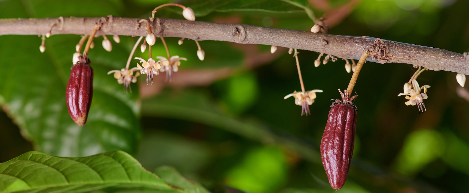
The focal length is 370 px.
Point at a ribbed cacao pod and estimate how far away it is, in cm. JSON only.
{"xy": [338, 140], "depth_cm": 13.4}
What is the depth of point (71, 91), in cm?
14.6
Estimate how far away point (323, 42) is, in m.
0.142
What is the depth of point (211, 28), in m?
0.145
